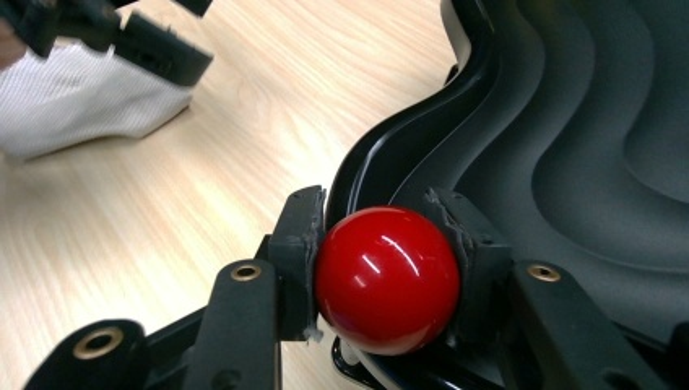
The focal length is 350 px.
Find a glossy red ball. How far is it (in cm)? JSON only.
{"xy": [385, 264], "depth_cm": 7.4}
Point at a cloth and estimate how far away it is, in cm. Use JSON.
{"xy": [80, 96], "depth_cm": 27.3}
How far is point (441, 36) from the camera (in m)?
0.354
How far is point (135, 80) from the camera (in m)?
0.280
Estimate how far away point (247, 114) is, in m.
0.290
